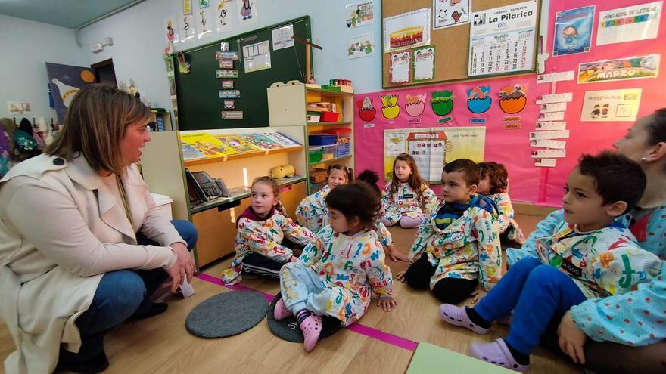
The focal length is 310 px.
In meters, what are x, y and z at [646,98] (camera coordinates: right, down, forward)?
(2.37, -0.67, 2.32)

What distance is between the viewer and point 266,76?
3.95 m

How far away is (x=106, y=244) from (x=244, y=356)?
70cm

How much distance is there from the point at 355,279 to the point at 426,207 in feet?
5.16

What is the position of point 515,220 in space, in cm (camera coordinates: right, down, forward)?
(165, 30, 279)

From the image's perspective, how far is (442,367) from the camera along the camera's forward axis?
2.06 feet

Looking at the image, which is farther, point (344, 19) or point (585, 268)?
point (344, 19)

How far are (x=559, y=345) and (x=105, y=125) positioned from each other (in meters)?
1.79

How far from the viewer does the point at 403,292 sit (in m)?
1.72

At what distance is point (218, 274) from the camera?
2006mm

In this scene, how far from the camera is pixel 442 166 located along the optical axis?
323 cm

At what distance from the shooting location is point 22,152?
4.17 meters

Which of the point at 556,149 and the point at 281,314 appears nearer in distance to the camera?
the point at 281,314

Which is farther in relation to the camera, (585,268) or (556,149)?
(556,149)

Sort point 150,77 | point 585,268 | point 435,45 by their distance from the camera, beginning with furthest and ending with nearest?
1. point 150,77
2. point 435,45
3. point 585,268

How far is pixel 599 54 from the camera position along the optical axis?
2402mm

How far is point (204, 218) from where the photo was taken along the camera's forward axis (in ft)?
6.77

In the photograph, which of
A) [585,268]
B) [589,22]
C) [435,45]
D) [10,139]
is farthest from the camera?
[10,139]

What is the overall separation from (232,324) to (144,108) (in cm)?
105

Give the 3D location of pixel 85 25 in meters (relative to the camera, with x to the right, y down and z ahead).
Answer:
(-4.32, -2.83, 5.38)

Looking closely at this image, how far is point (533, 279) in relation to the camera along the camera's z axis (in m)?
1.08

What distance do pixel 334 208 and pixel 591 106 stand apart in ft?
8.14

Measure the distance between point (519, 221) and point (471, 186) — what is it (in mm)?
1484
